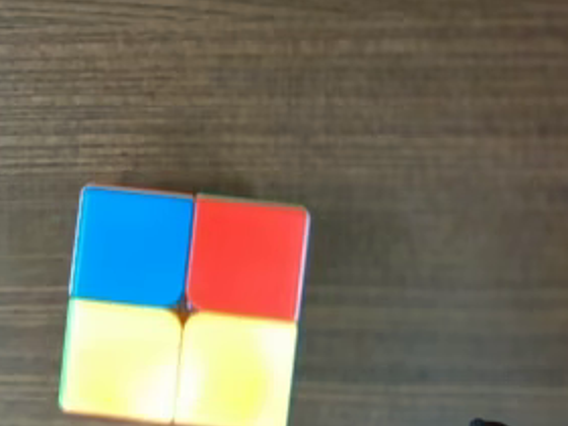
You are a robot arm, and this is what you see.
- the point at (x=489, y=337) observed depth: 0.211 m.
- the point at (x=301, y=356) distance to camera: 0.200 m.
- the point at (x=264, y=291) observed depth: 0.149 m.
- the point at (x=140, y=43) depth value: 0.192 m.
